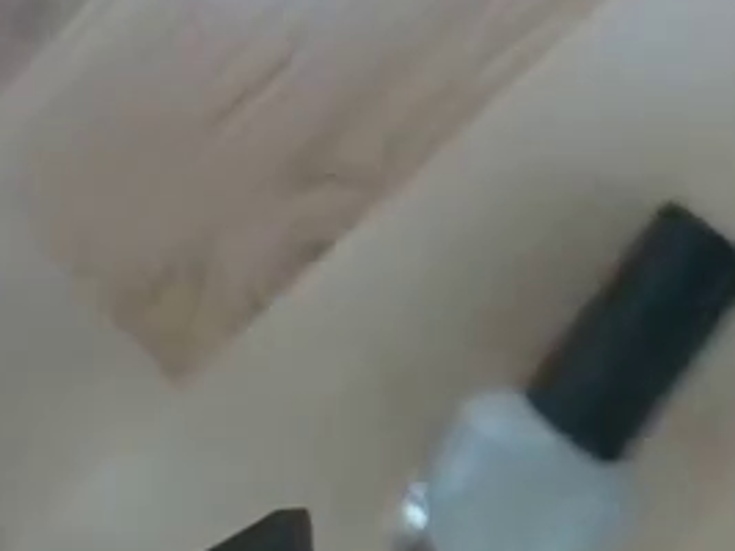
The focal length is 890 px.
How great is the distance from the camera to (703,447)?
12.8 centimetres

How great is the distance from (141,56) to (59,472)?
0.060 meters

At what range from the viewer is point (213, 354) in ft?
0.426

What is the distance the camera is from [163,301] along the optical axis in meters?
0.129

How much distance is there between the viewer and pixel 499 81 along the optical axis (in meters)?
0.122

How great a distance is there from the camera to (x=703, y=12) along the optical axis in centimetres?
11.9

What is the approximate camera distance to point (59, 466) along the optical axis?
13.4cm

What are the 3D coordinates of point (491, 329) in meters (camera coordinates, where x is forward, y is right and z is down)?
(0.127, 0.018, 0.008)

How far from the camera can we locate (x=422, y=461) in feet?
0.428

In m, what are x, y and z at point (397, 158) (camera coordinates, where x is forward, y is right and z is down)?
(0.124, 0.004, -0.016)

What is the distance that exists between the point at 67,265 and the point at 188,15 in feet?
0.124

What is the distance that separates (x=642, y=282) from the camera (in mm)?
116

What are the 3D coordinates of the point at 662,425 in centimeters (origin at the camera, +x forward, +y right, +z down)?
(12.7, 4.4, 2.2)

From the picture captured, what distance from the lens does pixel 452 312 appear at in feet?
0.417

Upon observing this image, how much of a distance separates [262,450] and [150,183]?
41 mm

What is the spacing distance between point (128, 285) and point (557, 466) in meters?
0.065

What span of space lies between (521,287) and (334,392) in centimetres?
3.1
